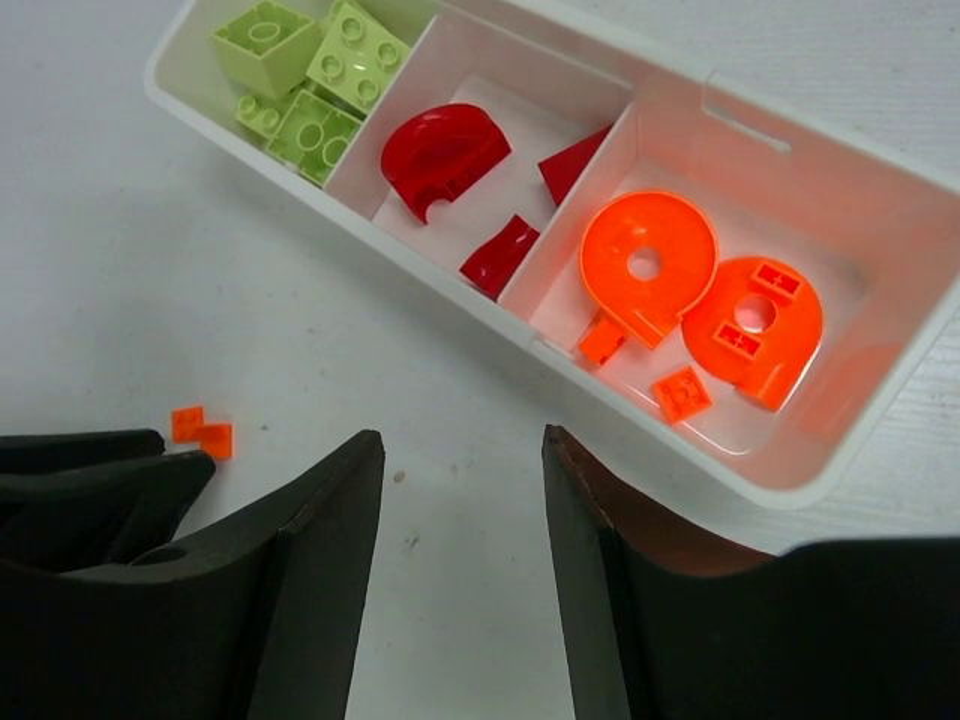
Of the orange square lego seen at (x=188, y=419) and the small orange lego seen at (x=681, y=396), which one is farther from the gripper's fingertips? The orange square lego.
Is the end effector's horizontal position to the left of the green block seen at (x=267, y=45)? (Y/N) N.
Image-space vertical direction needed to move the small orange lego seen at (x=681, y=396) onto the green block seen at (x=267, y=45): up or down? Up.
